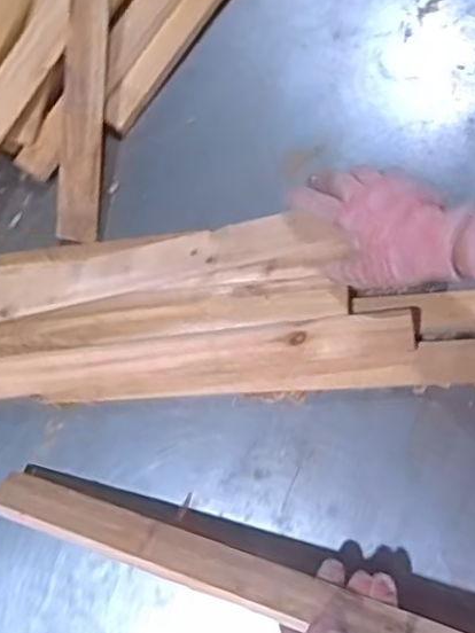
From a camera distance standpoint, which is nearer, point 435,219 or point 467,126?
point 435,219

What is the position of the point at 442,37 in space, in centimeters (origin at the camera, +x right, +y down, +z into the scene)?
(21.3, -29.2, 66.6)

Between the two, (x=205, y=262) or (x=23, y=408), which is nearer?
(x=205, y=262)

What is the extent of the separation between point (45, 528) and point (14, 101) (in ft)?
1.31

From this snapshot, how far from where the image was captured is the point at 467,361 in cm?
59.1

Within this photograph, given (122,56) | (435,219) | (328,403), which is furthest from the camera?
(122,56)

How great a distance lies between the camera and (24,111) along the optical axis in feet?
2.24

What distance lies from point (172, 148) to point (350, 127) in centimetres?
18.4

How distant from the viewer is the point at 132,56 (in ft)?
2.28

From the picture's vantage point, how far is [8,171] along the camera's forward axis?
727 millimetres

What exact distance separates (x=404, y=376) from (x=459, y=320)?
0.238 ft

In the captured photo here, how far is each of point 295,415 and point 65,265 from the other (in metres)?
0.26

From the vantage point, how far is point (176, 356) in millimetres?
622

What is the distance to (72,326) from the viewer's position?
660mm

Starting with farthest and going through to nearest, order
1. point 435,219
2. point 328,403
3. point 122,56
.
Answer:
point 122,56 > point 328,403 > point 435,219

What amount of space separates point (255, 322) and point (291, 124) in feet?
0.69

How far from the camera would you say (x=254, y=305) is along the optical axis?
63.4 cm

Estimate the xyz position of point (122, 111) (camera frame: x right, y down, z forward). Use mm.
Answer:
(-118, -214, 707)

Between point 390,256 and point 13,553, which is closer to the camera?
point 390,256

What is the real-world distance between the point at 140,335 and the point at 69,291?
0.08m

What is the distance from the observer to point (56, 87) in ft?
2.24

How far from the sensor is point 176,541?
57.7 centimetres

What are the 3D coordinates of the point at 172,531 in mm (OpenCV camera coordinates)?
(-51, 176, 582)
